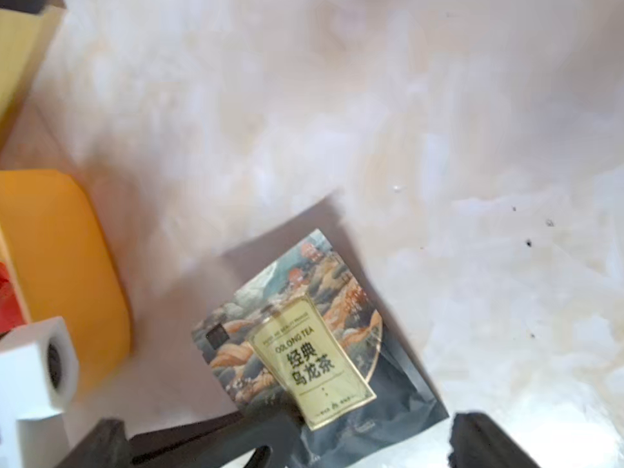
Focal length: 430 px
[request] is the yellowish label at pixel (307, 345) close enough for the fingertips if they can only reach 0.2m? (Y/N)
[reply] Y
[request] From the camera's view, does the gripper sit left or right of the yellow storage box at pixel (67, 226)?
[reply] Right
[request] Does the yellowish label at pixel (307, 345) need to move down or up in the image so that it reaches the yellow storage box at pixel (67, 226)?
[reply] Up
